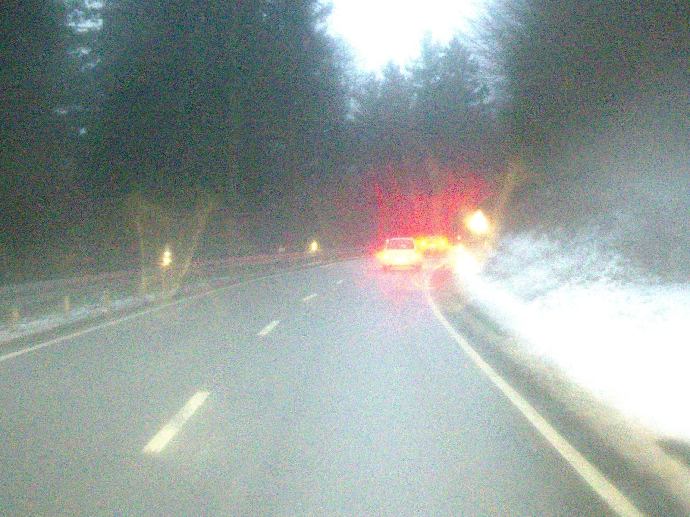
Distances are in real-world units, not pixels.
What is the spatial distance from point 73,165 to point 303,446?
3372 cm

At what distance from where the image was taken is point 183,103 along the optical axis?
62280 millimetres

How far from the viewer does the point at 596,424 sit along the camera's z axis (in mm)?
12284

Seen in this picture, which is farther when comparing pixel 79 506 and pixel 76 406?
pixel 76 406

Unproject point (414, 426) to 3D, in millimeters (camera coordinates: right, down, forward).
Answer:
(564, 1358, 11992)

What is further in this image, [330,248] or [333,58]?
[330,248]

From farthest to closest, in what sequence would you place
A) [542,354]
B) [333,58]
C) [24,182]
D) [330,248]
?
[330,248], [333,58], [24,182], [542,354]

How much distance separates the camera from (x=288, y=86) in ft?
222

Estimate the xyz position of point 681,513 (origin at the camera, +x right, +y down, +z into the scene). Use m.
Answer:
(1.89, 1.42, 8.28)

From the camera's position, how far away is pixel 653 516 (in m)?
8.05

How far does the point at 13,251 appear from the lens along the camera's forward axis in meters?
38.9

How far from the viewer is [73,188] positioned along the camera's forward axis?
43262 mm

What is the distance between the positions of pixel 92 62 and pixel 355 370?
24.4 metres

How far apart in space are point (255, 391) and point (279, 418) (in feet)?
7.20

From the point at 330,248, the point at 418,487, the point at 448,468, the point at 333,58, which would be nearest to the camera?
the point at 418,487

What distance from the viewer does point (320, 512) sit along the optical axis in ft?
27.2

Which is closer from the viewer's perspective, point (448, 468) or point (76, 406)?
point (448, 468)

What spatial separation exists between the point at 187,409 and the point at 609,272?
18.5 m

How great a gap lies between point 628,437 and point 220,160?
5154cm

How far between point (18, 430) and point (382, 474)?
351 cm

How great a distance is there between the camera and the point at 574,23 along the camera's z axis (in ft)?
123

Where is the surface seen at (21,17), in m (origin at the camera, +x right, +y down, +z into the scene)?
(-8.81, -6.54, 40.31)

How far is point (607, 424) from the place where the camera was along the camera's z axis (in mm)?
12227
